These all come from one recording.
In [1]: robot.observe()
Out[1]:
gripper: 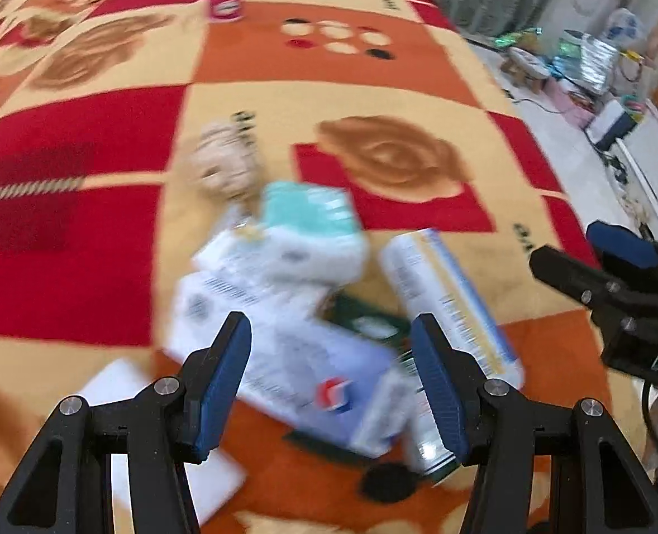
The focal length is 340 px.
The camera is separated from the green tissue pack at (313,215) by 185 mm.
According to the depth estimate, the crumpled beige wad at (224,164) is 205 mm from the camera.
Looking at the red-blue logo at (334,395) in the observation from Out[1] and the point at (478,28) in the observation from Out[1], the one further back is the point at (478,28) in the observation from Out[1].
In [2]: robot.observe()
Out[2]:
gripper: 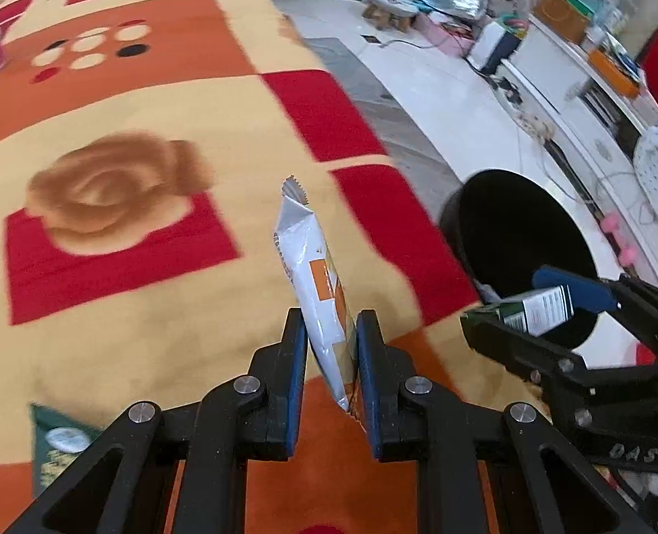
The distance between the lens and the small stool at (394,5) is 1327 mm.
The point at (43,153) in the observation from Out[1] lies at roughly 217 mm from the camera.
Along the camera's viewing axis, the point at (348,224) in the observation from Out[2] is 223 mm out.
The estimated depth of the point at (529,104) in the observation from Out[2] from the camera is 1315 mm.
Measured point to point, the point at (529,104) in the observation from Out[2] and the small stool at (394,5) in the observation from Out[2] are 829 mm apart.
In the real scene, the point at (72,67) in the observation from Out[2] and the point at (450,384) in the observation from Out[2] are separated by 430 mm, point to point.
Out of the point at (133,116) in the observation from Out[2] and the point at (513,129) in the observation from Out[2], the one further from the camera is the point at (513,129) in the observation from Out[2].
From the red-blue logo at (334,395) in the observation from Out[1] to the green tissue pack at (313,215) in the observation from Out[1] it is 95 mm.
